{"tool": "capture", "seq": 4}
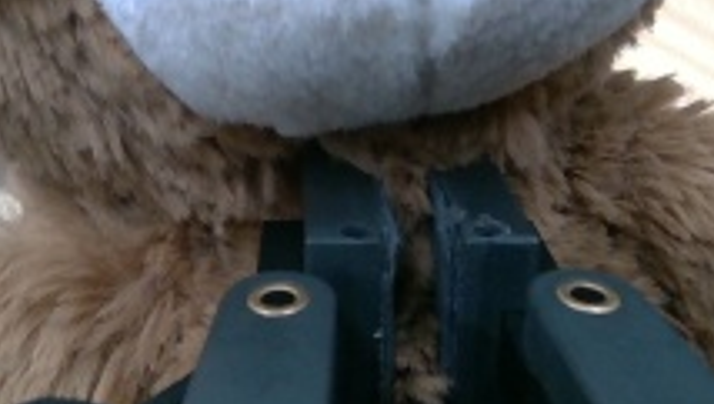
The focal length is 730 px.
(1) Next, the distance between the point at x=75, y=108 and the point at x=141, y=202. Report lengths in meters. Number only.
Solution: 0.018
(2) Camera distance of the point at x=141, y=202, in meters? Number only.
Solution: 0.102
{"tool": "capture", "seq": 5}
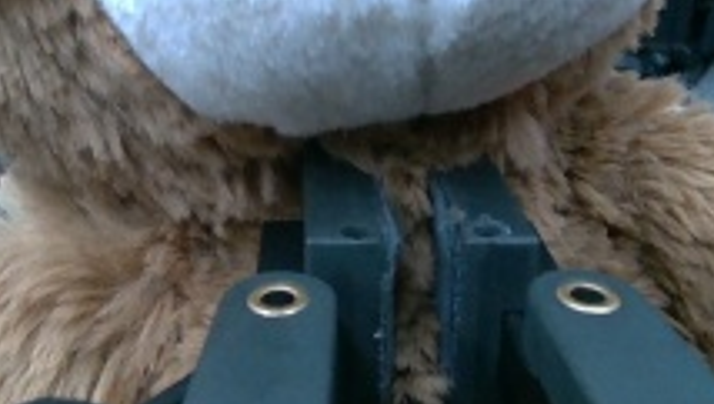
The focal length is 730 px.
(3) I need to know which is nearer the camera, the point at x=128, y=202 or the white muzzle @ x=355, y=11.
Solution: white muzzle @ x=355, y=11
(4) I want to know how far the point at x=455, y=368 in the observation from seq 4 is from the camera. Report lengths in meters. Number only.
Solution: 0.084
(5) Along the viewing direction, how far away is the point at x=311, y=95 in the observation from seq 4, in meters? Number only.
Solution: 0.085
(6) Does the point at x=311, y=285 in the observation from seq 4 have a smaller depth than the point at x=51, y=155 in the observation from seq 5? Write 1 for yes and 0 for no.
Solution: 1
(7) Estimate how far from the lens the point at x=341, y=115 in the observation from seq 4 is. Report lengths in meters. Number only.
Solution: 0.089
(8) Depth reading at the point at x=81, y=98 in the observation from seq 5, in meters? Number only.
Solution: 0.090
